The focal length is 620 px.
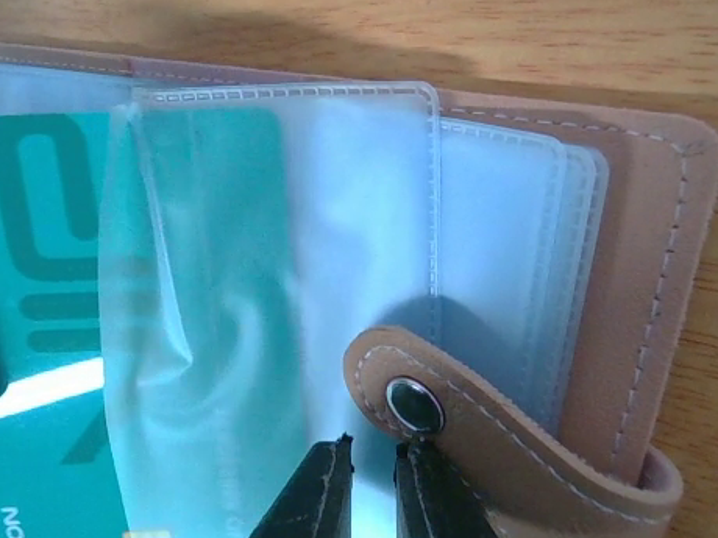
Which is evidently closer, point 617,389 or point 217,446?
point 617,389

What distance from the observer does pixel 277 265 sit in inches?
3.62

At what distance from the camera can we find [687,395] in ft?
0.25

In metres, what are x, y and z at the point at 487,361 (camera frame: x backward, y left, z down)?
(-0.085, -0.018, 0.013)

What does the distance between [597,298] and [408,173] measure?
3.0 cm

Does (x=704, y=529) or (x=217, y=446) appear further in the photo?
(x=217, y=446)

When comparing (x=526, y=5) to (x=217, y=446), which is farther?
(x=217, y=446)

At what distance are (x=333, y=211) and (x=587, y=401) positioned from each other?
4.4 cm

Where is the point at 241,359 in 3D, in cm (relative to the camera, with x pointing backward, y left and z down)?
(-9.7, 1.8, 1.4)

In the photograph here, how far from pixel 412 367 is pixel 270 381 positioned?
2.6 centimetres

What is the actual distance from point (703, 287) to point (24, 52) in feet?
0.47

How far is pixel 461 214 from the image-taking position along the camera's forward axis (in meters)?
0.08

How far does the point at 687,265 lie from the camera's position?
7.3cm

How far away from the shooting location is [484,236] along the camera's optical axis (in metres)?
0.08

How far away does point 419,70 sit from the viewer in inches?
3.43

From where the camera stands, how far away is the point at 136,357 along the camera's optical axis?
9.6cm

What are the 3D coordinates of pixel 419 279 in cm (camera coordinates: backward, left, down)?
(-8.6, -0.8, 0.2)

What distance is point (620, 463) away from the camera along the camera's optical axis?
0.08 m

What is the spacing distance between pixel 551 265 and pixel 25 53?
125mm

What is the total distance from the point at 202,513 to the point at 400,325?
0.05 meters

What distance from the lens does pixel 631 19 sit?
7.1 centimetres
